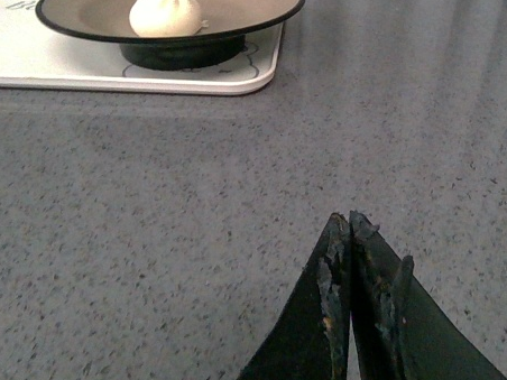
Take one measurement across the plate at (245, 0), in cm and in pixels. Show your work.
Real span ~ 20.1 cm
Opposite edges: (37, 16), (291, 16)
Span in the image = 291 - 37 = 254 px
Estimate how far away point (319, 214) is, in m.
0.242
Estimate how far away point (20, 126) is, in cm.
31.2
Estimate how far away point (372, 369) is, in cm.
7.8
